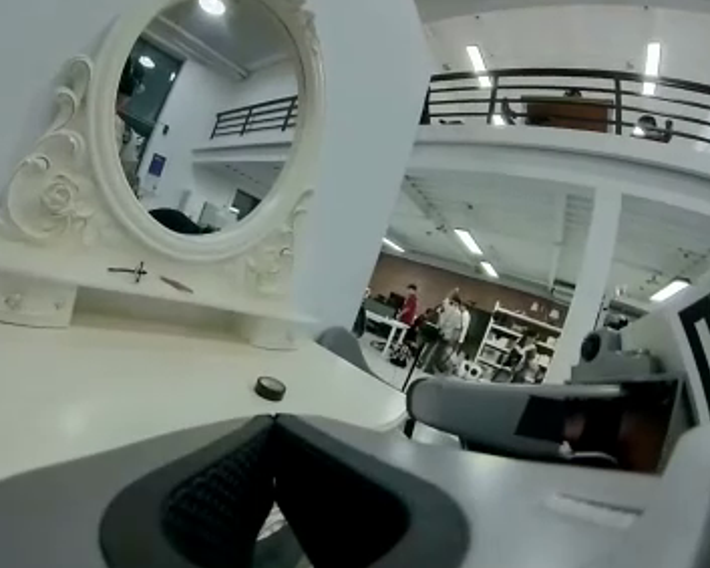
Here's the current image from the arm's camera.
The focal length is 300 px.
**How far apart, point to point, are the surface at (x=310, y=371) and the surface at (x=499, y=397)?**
57.8 centimeters

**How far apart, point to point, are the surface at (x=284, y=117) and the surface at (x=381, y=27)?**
55.9 centimeters

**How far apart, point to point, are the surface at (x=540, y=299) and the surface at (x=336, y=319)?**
520.2 centimeters

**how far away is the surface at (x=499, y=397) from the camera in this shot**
12.6 centimeters

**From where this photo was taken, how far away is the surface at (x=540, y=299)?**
516.0 centimeters

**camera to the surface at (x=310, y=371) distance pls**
66.2 centimeters

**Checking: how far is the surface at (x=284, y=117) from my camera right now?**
70.0 centimeters

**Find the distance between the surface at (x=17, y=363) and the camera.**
20.3 centimeters

